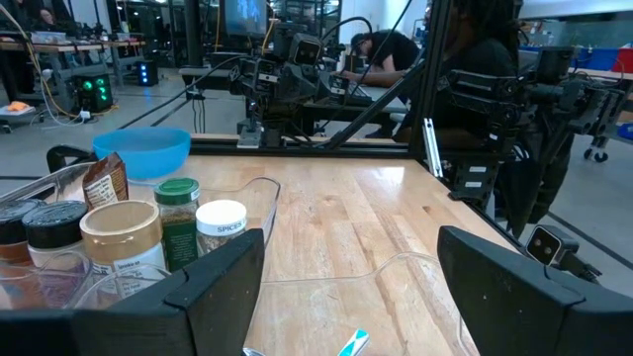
<question>What's the range from the camera to point (613, 243)?</question>
<answer>Approximately 209 centimeters</answer>
<question>Work out how far point (51, 70) is from the camera's viewpoint.</question>
<answer>Approximately 353 centimeters</answer>
<question>Is the distance from the camera to point (276, 153) smaller than the distance from the camera to point (32, 159)?</question>
<answer>Yep</answer>
<question>What's the distance between point (342, 143) and point (276, 153)?</question>
<answer>Approximately 17 centimeters</answer>
<question>Point (17, 144) and point (342, 143): which of them is farther from the lens?</question>
<answer>Point (17, 144)</answer>
<question>At what distance from the camera does point (90, 54) appear?</question>
<answer>Approximately 427 centimeters</answer>
